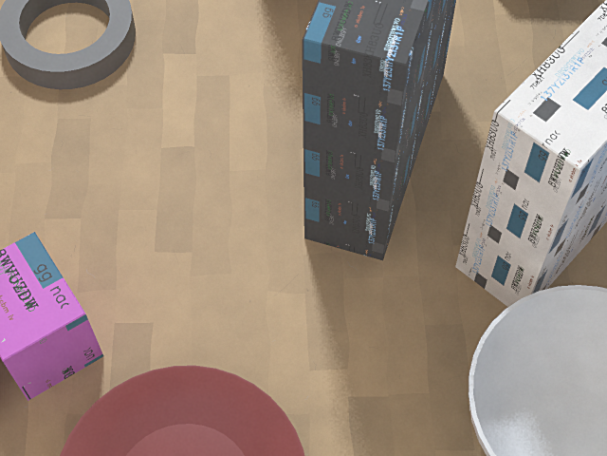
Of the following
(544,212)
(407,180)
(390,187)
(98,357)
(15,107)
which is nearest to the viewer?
(544,212)

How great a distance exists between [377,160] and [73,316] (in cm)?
22.6

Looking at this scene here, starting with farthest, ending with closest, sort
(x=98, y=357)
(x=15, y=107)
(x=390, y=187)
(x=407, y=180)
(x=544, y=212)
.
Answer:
1. (x=15, y=107)
2. (x=407, y=180)
3. (x=98, y=357)
4. (x=390, y=187)
5. (x=544, y=212)

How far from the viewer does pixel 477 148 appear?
87.6 cm

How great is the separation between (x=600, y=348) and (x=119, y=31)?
461 mm

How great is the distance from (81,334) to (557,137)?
0.343 m

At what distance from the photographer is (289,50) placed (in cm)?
92.6

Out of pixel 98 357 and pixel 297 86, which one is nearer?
pixel 98 357

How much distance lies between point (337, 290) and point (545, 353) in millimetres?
159

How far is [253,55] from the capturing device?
36.38 inches

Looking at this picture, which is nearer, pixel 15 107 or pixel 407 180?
pixel 407 180

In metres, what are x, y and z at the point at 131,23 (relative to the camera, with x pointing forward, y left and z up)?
(0.914, 0.145, 0.172)

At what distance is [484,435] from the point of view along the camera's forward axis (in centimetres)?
69.1

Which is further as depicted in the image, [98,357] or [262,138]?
[262,138]

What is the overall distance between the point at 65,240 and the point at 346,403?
0.822 feet

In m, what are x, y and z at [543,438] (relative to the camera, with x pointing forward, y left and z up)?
(0.753, -0.166, -0.145)

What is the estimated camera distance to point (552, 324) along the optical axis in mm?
765

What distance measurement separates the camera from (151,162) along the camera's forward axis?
871mm

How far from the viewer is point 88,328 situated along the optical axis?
0.743 meters

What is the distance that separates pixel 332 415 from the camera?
766 mm

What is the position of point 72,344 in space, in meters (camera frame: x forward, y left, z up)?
(0.747, 0.159, -0.080)

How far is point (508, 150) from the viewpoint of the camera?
2.182 feet

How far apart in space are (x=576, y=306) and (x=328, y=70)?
0.254 meters
